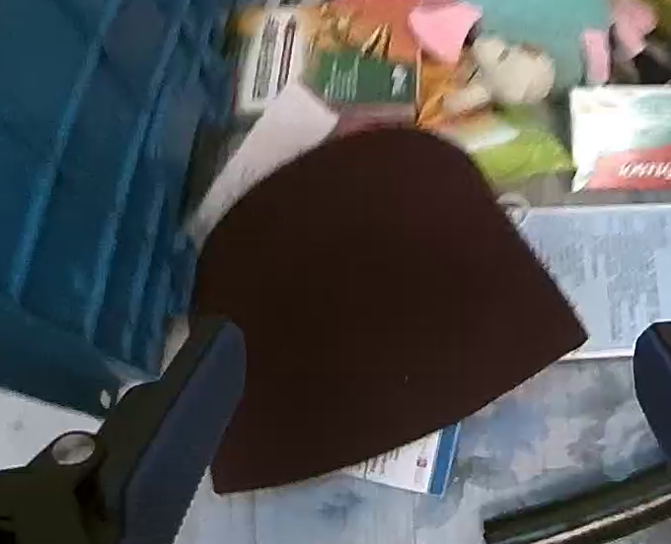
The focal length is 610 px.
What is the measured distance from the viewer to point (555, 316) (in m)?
0.30

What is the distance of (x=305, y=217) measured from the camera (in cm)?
34.3

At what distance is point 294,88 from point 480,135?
11.6cm

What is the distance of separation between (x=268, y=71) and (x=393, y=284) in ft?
0.57

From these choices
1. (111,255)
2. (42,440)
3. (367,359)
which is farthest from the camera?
(42,440)

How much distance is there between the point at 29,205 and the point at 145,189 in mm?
86

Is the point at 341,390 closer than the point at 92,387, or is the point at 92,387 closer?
the point at 92,387

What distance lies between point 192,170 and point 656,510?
1.076 feet

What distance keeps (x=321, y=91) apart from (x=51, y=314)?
233 millimetres

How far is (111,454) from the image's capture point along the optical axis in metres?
0.08

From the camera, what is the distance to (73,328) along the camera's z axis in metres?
0.23

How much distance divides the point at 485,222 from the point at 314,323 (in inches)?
4.25

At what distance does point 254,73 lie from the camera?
0.40 meters

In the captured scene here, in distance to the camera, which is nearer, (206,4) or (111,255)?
(111,255)

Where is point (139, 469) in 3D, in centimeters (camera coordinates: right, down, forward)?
(-2.6, 2.7, 7.4)

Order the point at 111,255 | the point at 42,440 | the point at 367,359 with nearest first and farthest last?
the point at 111,255 → the point at 367,359 → the point at 42,440

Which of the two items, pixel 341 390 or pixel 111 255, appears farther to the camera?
pixel 341 390

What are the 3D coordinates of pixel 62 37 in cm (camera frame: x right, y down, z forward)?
(-10.9, -8.4, 20.6)

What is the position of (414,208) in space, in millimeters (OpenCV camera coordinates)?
(43, -34, 325)

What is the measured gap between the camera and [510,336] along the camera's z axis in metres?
0.31

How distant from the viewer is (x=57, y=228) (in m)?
0.22

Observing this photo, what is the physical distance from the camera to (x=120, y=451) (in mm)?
77

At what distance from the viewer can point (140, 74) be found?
0.879ft
